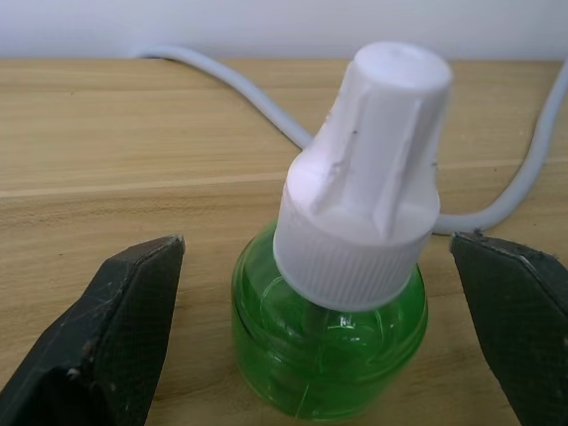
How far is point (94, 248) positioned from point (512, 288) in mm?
112

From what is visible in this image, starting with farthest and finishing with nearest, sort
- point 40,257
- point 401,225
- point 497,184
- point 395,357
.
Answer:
point 497,184 > point 40,257 > point 395,357 > point 401,225

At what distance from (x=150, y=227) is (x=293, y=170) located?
79 mm

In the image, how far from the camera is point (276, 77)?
208 millimetres

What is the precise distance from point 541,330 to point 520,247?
19 mm

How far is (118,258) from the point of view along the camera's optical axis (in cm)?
7.7

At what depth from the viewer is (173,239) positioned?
0.295 feet

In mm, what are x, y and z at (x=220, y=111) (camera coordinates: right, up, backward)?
(-29, 47, -180)

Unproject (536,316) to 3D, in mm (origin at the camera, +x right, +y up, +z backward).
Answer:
(44, -18, -68)

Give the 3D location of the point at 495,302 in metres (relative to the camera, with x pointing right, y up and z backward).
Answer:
(0.043, -0.018, -0.079)

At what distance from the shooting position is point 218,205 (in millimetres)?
141

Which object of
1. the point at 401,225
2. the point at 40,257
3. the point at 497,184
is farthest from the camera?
the point at 497,184

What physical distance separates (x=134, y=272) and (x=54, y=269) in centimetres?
5.8

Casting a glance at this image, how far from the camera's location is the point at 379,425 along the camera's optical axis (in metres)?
0.09

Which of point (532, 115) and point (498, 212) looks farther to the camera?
point (532, 115)

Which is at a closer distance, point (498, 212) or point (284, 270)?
point (284, 270)

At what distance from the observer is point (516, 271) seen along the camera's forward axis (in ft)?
0.24

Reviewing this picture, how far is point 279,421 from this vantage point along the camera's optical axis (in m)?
0.09

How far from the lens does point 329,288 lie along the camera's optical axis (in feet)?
0.22

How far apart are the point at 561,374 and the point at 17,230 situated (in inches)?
5.63

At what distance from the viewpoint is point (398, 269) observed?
0.07m

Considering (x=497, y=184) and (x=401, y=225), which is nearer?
(x=401, y=225)

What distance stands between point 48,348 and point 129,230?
0.07m
